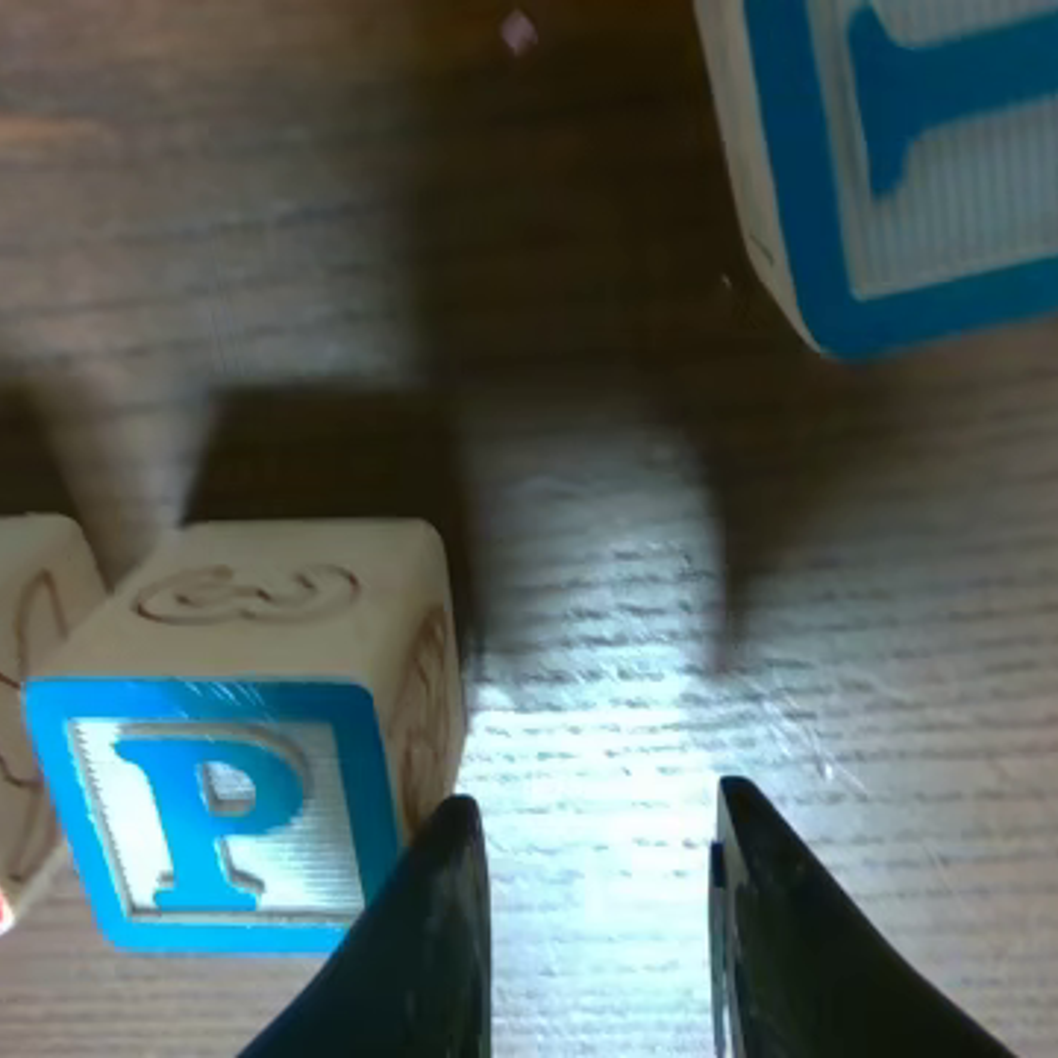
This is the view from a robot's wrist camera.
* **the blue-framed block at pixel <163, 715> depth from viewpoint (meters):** 0.08
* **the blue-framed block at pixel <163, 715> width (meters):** 0.03
